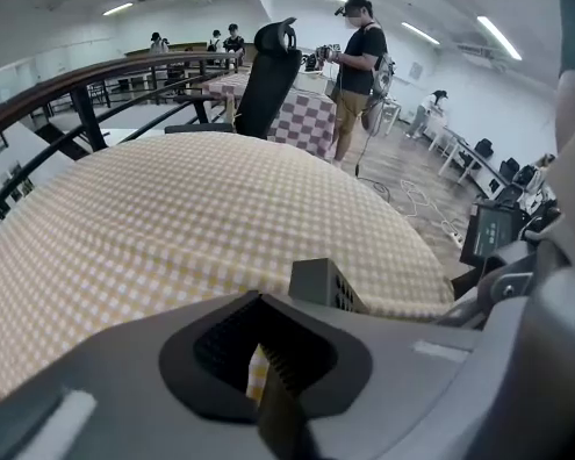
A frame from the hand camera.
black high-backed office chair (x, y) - (271,71)
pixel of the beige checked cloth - (175,217)
